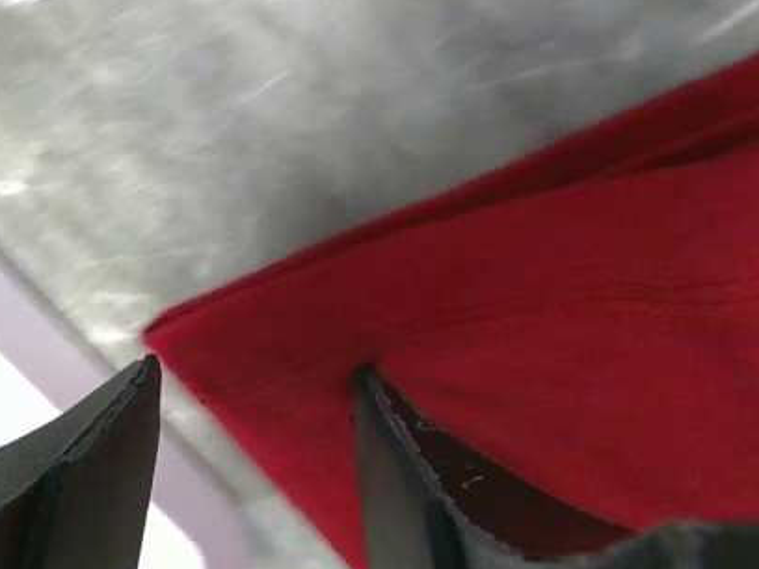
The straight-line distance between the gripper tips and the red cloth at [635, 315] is 0.072 metres.
